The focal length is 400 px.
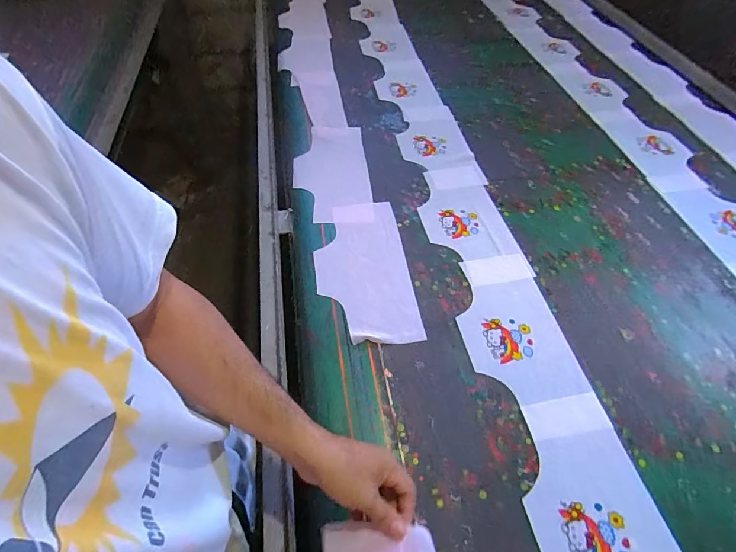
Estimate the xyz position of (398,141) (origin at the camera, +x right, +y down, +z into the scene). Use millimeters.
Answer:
(75, -327, 960)

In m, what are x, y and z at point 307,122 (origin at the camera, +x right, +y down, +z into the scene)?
(-0.152, -0.387, 0.997)

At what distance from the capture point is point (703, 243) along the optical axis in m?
0.769

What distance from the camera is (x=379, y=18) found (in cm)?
133.1

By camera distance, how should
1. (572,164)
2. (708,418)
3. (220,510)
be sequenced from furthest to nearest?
(572,164) > (708,418) > (220,510)

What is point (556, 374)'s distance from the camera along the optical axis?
0.607m

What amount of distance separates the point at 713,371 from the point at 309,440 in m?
0.622

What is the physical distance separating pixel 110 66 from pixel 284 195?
1109 millimetres

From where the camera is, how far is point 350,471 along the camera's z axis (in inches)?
16.26

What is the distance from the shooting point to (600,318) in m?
0.675

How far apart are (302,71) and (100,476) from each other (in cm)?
116.4

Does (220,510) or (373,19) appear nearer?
(220,510)

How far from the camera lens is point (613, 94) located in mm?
1088

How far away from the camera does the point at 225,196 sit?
2.201m

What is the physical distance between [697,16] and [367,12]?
1066 mm

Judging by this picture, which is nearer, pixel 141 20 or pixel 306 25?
pixel 306 25

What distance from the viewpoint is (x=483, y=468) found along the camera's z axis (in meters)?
0.527

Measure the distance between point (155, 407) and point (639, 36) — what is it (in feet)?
5.808

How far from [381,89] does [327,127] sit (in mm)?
233

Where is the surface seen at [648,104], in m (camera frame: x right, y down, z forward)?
(0.752, -0.461, 1.064)

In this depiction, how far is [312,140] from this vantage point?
3.168ft

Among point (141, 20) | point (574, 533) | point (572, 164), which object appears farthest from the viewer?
point (141, 20)

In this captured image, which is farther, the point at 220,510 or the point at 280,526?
the point at 280,526
